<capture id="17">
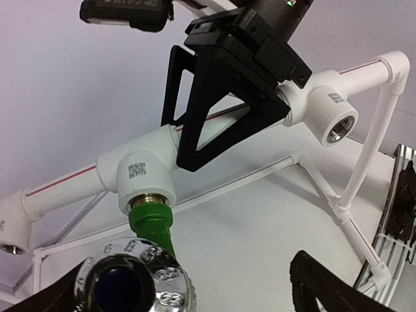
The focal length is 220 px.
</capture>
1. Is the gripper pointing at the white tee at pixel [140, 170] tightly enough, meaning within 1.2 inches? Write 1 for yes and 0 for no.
0
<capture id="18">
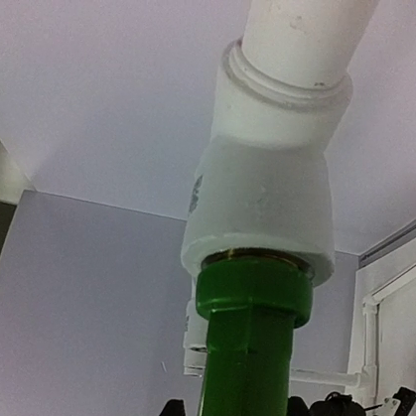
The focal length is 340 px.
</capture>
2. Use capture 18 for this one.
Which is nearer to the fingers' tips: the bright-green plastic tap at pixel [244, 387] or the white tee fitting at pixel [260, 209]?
The bright-green plastic tap
